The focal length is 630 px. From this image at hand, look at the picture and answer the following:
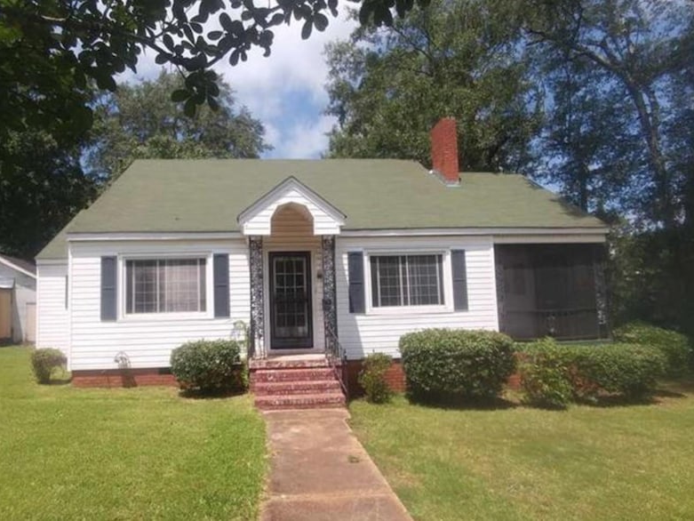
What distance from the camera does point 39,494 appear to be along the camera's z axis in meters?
5.96

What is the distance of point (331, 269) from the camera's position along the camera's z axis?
42.2 feet

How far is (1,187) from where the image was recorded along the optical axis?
36.9 m

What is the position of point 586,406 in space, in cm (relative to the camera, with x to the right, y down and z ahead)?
(439, 267, 1144)

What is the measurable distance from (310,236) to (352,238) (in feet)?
3.22

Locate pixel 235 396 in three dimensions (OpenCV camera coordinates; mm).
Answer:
(-2075, 2551, 11773)

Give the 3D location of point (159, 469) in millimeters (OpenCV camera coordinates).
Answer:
(-2013, 2248, 6772)

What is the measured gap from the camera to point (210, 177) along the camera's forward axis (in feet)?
52.6

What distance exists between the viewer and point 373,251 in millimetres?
13417

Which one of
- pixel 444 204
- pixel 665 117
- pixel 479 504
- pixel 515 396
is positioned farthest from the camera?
pixel 665 117

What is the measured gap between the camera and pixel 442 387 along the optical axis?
441 inches

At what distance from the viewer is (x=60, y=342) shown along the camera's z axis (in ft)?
57.5

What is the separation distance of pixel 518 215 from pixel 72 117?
41.1 feet

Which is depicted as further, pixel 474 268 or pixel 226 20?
pixel 474 268

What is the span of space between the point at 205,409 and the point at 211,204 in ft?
17.5

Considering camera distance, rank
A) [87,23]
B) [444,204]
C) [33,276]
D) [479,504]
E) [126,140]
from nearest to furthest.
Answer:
1. [87,23]
2. [479,504]
3. [444,204]
4. [33,276]
5. [126,140]

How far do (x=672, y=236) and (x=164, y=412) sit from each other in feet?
49.6

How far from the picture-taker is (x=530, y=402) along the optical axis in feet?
38.3

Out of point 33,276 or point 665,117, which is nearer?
point 665,117

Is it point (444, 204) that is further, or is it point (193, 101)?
point (444, 204)

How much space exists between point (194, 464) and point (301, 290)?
23.0 ft

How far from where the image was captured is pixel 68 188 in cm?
3994

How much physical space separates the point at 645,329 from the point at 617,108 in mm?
9301
